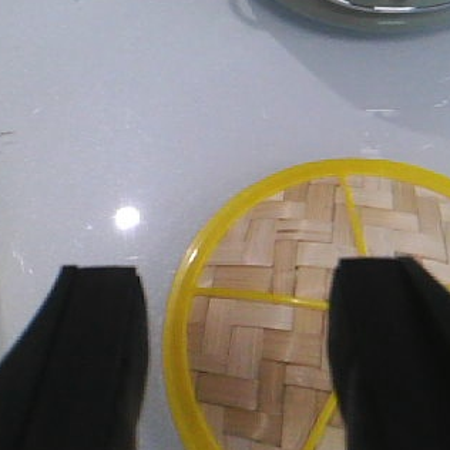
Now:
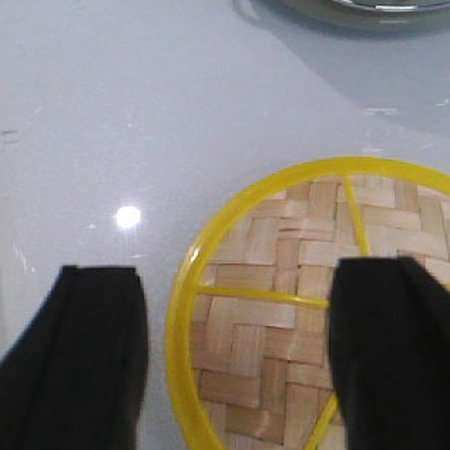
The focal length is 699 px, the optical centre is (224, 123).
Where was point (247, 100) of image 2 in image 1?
[245, 101]
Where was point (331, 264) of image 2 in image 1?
[329, 265]
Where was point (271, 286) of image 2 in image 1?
[269, 288]
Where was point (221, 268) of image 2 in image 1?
[219, 269]
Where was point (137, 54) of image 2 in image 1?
[135, 55]
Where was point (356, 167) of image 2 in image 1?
[354, 168]
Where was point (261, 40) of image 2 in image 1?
[259, 41]
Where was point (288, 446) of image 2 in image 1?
[286, 448]
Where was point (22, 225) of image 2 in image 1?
[19, 227]
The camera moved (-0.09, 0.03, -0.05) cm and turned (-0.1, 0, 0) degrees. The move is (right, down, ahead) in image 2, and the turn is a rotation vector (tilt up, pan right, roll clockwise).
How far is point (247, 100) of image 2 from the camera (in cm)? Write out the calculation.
In image 1: (245, 101)
Lens distortion: small
Without the rotation = (245, 101) rotated by (0.1, 0, 0) degrees = (245, 100)
Disparity in x = 245 - 247 = -2 px, too small to triangulate
Depth ≈ 49.3 cm
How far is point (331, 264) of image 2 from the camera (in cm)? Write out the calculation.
In image 1: (329, 265)
Lens distortion: small
Without the rotation = (329, 265) rotated by (0.1, 0, 0) degrees = (329, 264)
Disparity in x = 329 - 331 = -2 px, too small to triangulate
Depth ≈ 37.5 cm
